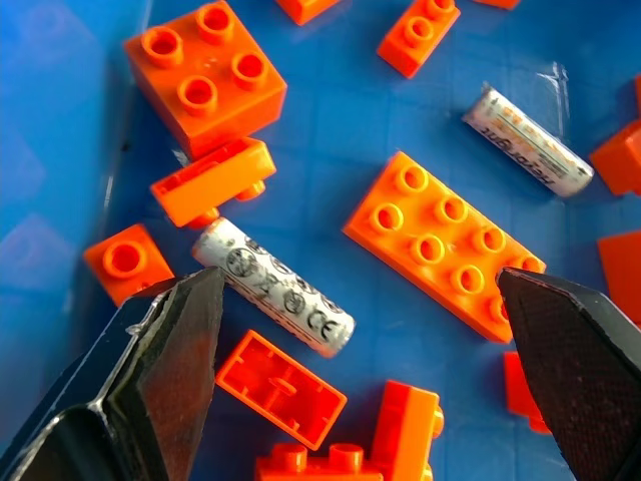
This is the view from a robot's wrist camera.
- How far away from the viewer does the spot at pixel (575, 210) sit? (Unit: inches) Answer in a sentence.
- The spot at pixel (575, 210) sits 5.8 inches from the camera.
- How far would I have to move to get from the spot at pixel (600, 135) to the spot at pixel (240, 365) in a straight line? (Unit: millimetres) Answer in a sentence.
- From the spot at pixel (600, 135) to the spot at pixel (240, 365) it is 163 millimetres.
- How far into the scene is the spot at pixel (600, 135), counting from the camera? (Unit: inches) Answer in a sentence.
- The spot at pixel (600, 135) sits 6.2 inches from the camera.
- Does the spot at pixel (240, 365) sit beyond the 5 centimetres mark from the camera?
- yes
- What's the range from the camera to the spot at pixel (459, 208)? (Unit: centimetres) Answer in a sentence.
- From where the picture was taken, the spot at pixel (459, 208) is about 12.1 centimetres away.
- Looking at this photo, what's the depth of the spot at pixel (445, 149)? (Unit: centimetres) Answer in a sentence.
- The distance between the lens and the spot at pixel (445, 149) is 13.9 centimetres.
